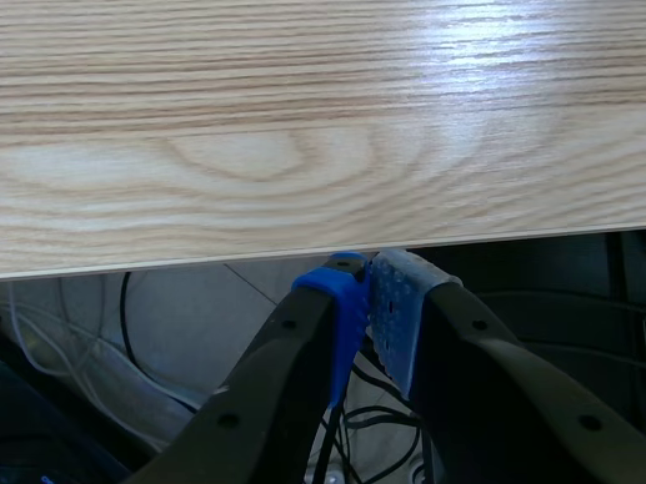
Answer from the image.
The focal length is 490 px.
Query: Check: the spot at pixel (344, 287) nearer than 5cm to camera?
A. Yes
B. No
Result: B. No
